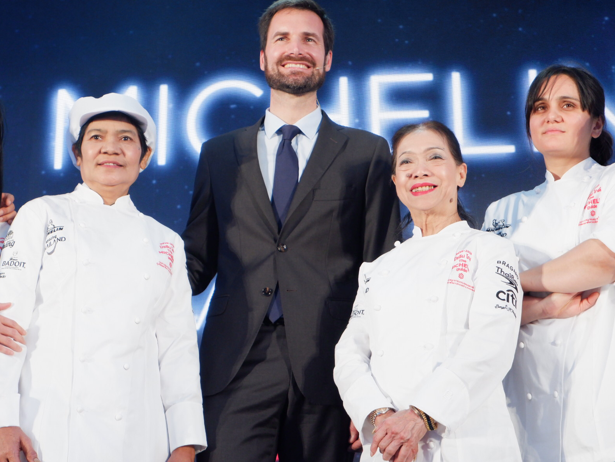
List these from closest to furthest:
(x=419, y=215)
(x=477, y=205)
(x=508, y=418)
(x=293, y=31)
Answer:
(x=508, y=418)
(x=419, y=215)
(x=293, y=31)
(x=477, y=205)

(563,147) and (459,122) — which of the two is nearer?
(563,147)

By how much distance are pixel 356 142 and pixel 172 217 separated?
1.63m

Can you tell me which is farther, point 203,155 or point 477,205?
point 477,205

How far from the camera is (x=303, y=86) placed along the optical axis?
2.41 metres

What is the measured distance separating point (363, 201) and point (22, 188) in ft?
8.05

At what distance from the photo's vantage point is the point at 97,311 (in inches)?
70.7

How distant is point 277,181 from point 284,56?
19.1 inches

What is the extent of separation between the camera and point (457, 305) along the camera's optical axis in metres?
1.72

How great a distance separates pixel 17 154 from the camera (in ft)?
12.8

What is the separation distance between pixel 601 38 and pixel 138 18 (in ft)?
8.99

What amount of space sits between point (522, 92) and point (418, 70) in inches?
23.3

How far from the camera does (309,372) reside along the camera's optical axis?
208 centimetres

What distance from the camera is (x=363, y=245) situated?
2.29 meters

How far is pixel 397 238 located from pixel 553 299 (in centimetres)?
58

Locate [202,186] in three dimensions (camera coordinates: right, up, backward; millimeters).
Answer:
(-388, 165, -2427)

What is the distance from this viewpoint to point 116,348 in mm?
1785

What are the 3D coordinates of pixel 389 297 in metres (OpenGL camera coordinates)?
(0.23, -0.18, -1.83)

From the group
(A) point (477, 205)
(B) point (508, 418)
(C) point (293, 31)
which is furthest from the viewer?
(A) point (477, 205)

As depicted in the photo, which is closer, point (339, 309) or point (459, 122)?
point (339, 309)

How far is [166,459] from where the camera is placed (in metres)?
1.87

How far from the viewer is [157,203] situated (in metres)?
3.75

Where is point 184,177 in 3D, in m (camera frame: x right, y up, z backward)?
(-0.71, 0.31, -3.76)
